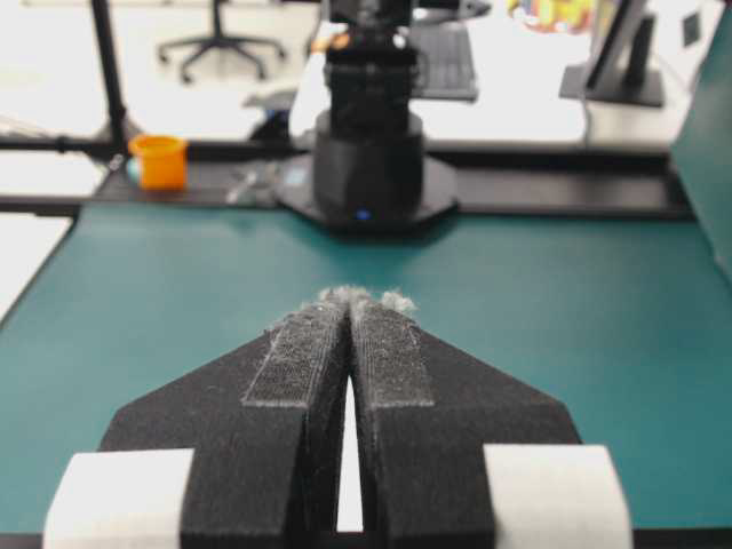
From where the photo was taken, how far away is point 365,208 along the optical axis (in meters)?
0.786

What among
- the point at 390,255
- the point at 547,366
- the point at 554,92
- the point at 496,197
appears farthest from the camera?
the point at 554,92

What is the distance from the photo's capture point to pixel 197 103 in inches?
43.38

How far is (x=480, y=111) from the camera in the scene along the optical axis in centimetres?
107.9

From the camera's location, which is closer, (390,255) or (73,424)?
(73,424)

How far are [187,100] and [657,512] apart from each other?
889 mm

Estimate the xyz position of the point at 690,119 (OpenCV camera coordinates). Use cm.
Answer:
(37.8, -19.1, 85.3)

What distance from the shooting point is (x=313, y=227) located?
801 mm

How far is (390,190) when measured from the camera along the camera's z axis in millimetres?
778

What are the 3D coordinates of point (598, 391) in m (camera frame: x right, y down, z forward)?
(0.185, 0.083, 0.579)

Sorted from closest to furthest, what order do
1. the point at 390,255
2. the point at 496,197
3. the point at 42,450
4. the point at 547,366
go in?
the point at 42,450
the point at 547,366
the point at 390,255
the point at 496,197

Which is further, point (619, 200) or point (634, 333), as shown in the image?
point (619, 200)

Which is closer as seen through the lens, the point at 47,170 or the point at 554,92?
the point at 47,170

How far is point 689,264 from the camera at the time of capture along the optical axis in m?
0.755

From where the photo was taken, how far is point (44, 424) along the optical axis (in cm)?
53.5

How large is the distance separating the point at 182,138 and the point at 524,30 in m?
0.834

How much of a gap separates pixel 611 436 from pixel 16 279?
21.42 inches

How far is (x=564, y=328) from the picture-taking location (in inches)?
25.62

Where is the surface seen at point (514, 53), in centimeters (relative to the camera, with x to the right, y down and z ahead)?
(27.7, -42.0, 134.6)

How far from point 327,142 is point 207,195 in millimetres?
176

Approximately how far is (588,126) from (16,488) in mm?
855

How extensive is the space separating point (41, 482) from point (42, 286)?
0.824ft

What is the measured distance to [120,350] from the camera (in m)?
0.610
